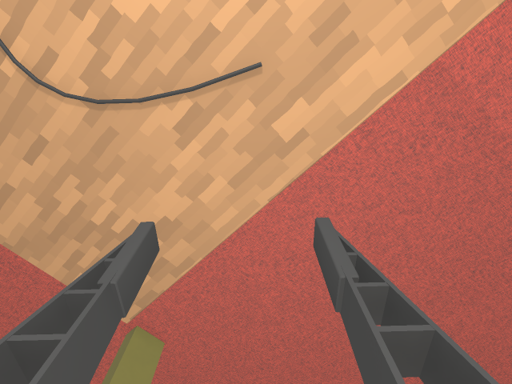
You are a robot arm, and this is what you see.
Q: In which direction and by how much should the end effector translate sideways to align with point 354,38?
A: In the left-right direction, point 354,38 is displaced from the claw by 116 mm right.
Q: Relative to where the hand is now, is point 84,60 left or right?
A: In the photo, point 84,60 is found to the left of the gripper.
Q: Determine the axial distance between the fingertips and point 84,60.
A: The fingertips would draw even with point 84,60 after a forward move of 228 mm.
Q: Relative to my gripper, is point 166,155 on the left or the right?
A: To reach point 166,155, the hand has to go left.
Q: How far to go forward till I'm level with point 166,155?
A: The forward distance from the fingertips along the gripper's pointing direction to point 166,155 is 226 mm.
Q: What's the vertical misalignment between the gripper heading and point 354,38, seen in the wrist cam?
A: The tool-frame vertical offset from the gripper line to point 354,38 comes out to 103 mm up.
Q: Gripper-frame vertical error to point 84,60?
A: In the gripper frame, the vertical correction needed to align with point 84,60 is 81 mm up.
